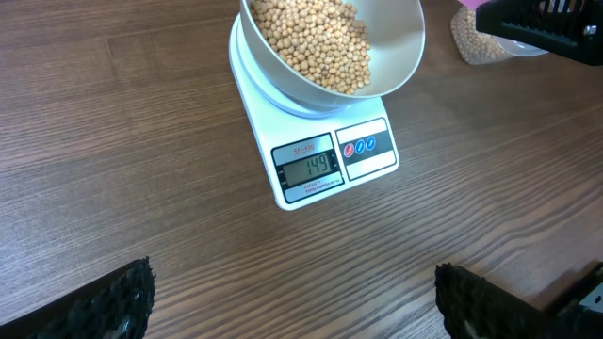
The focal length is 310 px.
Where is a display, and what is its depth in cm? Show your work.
Position in the image: (311, 168)
Opposite edges: (285, 176), (328, 161)
Size in the image = sqrt((328 - 285)**2 + (176 - 161)**2) = 46 px
Physical size ~ 4.7 cm
Distance = focal length * physical size / size in the image = 310 * 4.7 / 46 = 31.7 cm
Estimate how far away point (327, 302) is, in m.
0.303
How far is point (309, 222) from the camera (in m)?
0.311
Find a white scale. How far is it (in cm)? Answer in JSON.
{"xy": [330, 153], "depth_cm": 31.1}
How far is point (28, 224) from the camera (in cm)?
23.0
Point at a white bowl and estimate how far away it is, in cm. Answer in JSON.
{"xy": [392, 17], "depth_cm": 29.9}
